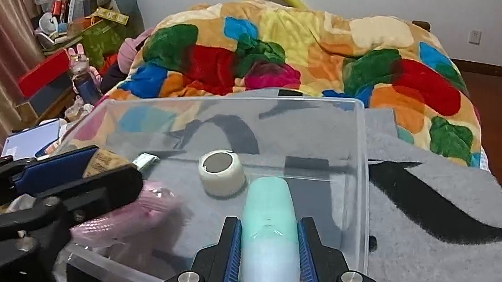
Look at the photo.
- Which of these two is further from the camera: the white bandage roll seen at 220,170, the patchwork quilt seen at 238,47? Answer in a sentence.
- Of the white bandage roll seen at 220,170 and the patchwork quilt seen at 238,47, the one with the larger depth is the patchwork quilt.
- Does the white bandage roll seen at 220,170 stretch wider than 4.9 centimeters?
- No.
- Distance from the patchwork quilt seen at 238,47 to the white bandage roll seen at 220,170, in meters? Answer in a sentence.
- The estimated distance from the patchwork quilt seen at 238,47 to the white bandage roll seen at 220,170 is 0.523 meters.
